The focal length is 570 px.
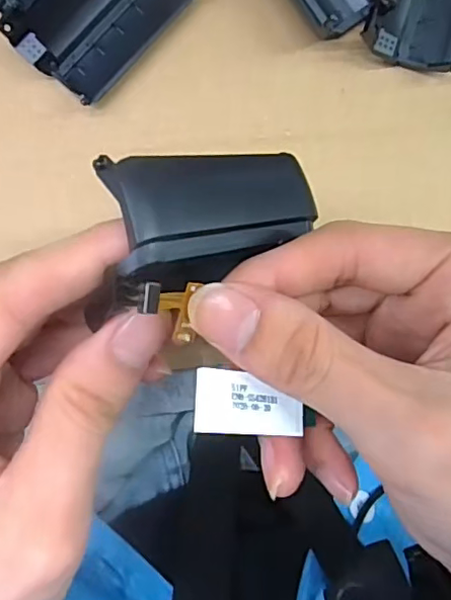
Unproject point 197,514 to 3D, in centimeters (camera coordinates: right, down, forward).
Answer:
(-1.7, 13.2, 36.3)

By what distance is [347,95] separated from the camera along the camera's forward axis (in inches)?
9.76

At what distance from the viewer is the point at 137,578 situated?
352 millimetres

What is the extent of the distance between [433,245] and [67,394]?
10.2 centimetres

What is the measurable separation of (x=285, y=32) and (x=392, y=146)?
0.229ft

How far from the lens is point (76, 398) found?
14.4 centimetres

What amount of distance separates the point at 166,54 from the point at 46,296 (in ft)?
0.492

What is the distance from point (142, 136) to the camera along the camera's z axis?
24.3 centimetres

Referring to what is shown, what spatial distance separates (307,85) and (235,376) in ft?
0.499

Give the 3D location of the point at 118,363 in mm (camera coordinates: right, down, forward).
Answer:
(-28, 16, 150)

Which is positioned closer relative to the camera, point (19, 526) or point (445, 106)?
point (19, 526)

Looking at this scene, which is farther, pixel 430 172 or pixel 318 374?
pixel 430 172

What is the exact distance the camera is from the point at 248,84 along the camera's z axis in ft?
0.797

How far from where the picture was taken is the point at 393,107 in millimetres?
251

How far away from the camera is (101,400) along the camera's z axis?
0.148 meters

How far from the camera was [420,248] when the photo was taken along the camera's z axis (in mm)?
150

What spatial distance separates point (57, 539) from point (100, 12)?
0.203 metres

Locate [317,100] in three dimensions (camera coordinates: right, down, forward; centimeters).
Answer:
(4.1, -8.9, 24.7)

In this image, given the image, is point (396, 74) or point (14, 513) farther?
point (396, 74)

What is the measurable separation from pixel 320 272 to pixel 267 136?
0.366ft

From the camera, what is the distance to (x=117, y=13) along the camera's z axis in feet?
0.770
